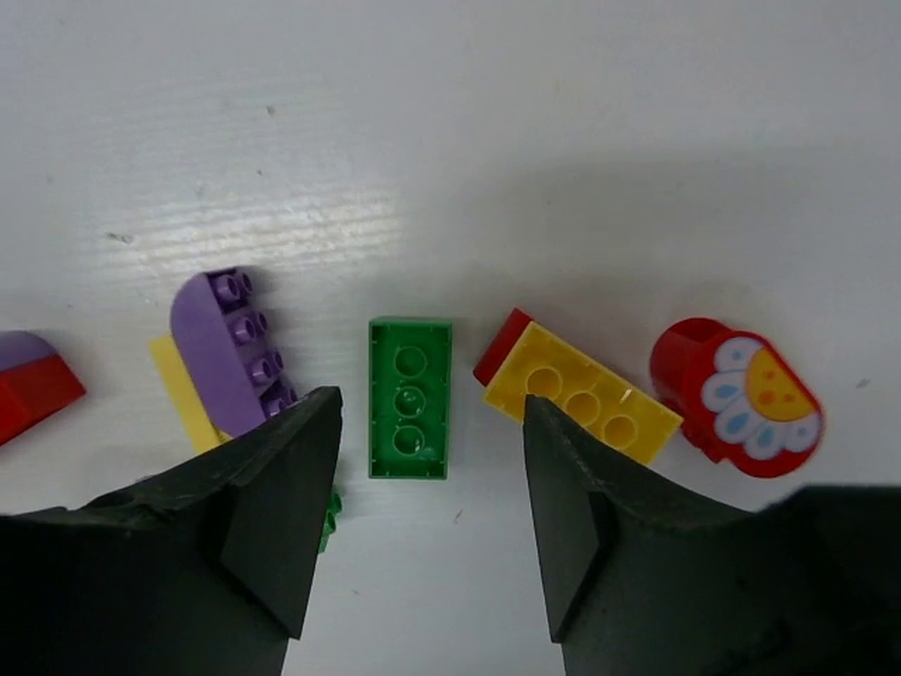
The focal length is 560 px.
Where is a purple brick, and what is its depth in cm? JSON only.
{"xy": [232, 365], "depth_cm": 19.3}
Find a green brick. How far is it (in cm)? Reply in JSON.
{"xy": [408, 348], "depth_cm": 21.4}
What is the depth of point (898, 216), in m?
0.220
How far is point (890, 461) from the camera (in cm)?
24.2
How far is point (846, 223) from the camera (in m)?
0.220
